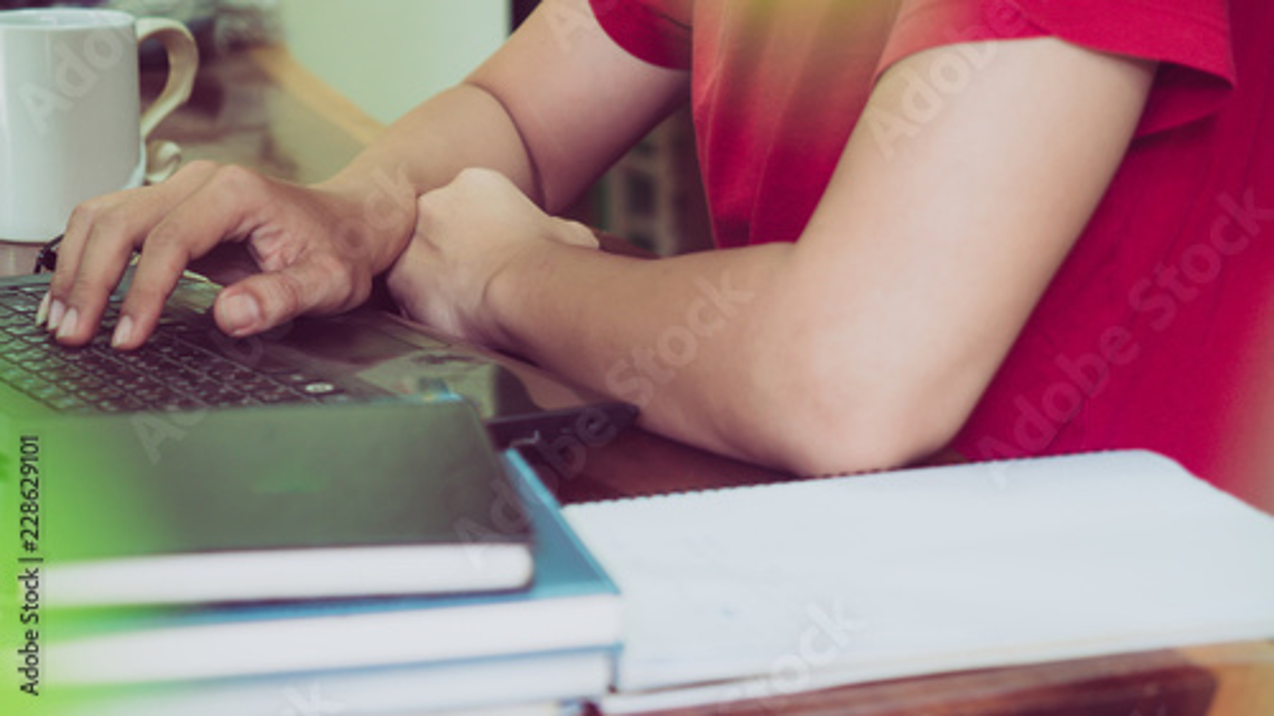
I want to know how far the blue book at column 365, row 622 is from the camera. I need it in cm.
About 73.4 centimeters.
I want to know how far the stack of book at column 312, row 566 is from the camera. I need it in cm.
About 73.7 centimeters.
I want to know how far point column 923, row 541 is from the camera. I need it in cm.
About 85.0 centimeters.
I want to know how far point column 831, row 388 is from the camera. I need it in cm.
About 99.1 centimeters.
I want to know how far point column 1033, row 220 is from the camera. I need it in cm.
About 99.7 centimeters.
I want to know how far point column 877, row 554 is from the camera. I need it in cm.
About 83.8 centimeters.
